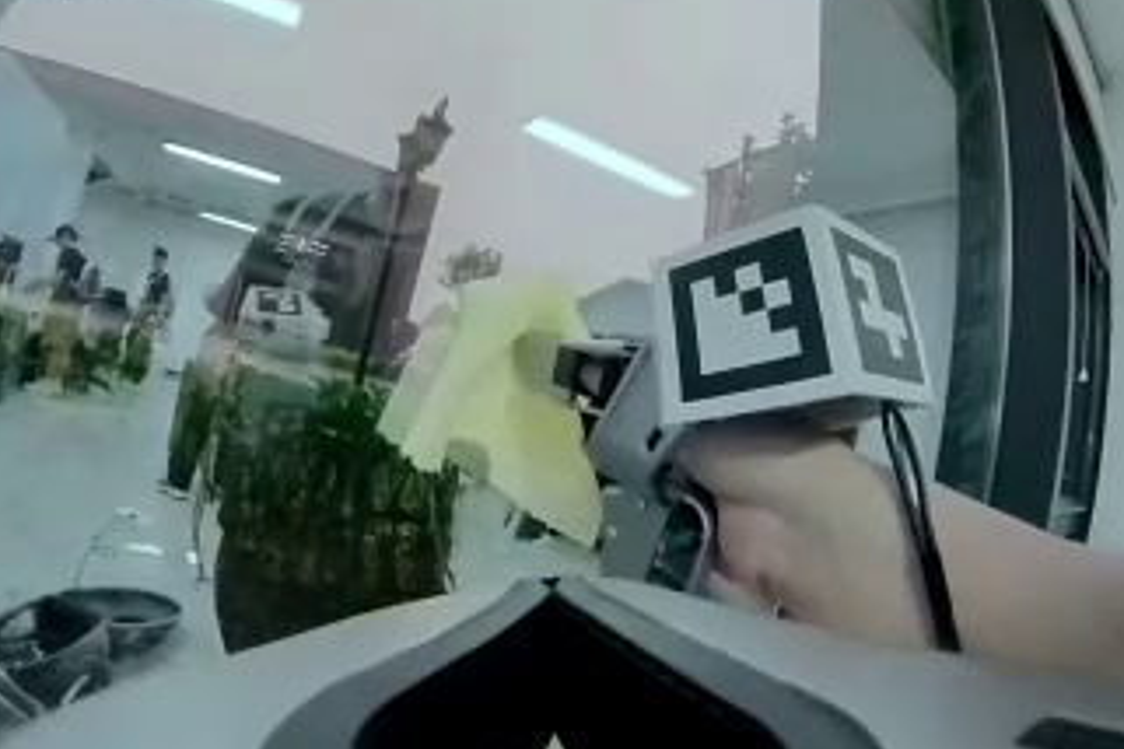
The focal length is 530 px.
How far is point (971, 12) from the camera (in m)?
0.938
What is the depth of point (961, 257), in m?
0.915
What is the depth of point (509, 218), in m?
0.606
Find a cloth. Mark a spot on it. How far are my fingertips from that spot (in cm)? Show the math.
Where the fingertips would meet: at (575, 569), depth ≈ 11.0 cm
Cloth: at (505, 400), depth ≈ 27.7 cm
Forward = object depth − fingertip depth = 27.7 − 11.0 = 16.7 cm
Right of the fingertips ≈ -2.6 cm
Down from the fingertips ≈ -1.4 cm
Distance = √(forward² + right² + down²) = √(16.7² + (-2.6)² + (-1.4)²) = 17.0 cm
